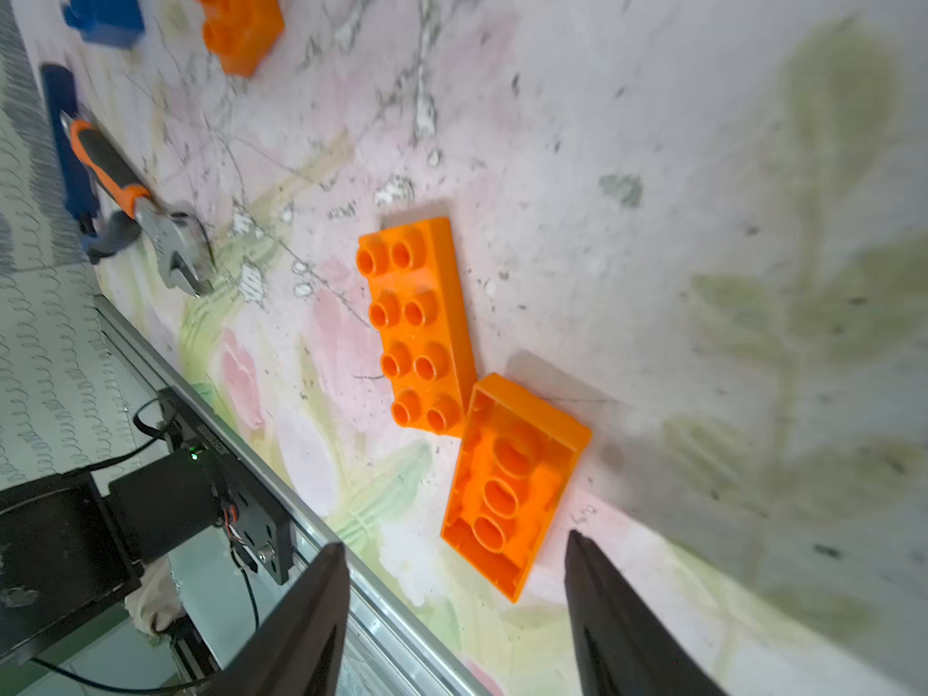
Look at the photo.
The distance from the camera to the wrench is 245 mm.
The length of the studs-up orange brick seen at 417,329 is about 60 mm.
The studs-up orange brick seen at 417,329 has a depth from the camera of 120 mm.
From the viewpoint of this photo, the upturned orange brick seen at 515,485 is 111 mm away.
